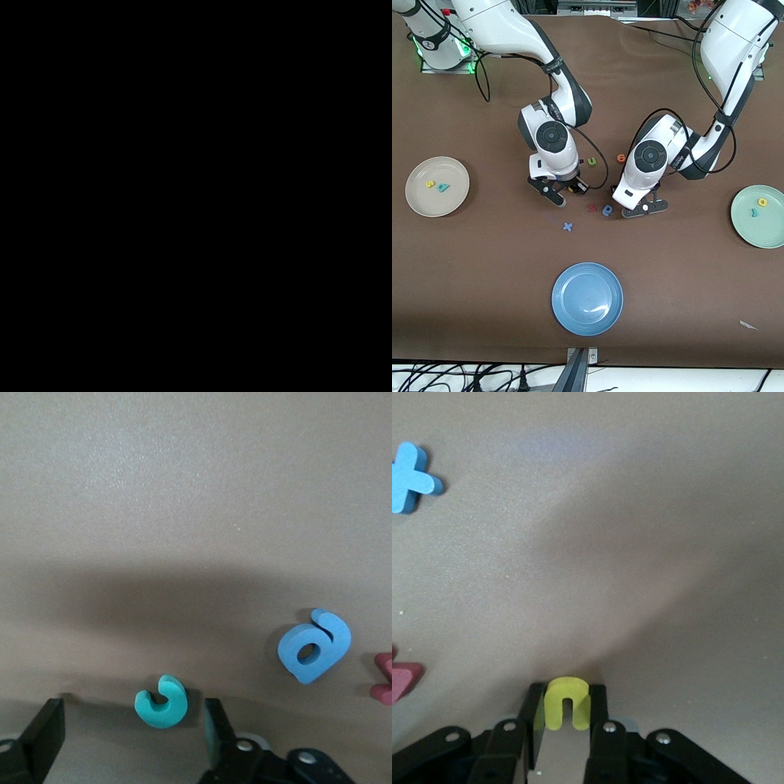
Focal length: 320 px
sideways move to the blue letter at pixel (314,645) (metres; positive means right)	0.087
